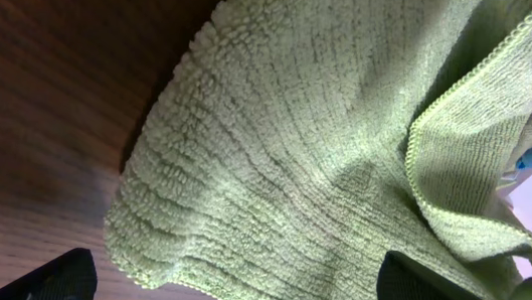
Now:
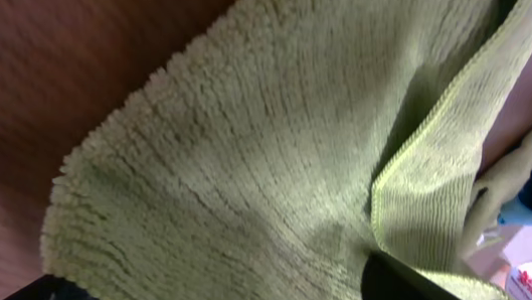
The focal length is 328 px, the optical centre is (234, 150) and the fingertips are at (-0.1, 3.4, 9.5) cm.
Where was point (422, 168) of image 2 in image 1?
[471, 109]
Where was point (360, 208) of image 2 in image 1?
[395, 147]
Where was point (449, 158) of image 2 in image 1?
[504, 99]
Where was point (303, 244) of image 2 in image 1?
[330, 182]
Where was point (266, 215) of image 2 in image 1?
[303, 162]
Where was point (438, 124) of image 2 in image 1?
[502, 62]
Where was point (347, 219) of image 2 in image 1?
[380, 158]
